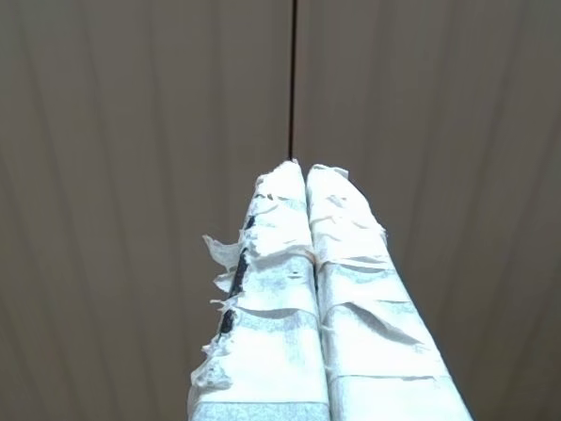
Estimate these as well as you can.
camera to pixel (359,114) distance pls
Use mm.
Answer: 446 mm.
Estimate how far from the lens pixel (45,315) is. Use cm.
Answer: 57.9 cm.
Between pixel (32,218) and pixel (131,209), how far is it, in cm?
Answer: 8.5 cm.
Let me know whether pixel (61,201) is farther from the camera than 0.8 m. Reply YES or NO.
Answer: NO.
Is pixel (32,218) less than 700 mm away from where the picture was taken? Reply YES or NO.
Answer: YES.
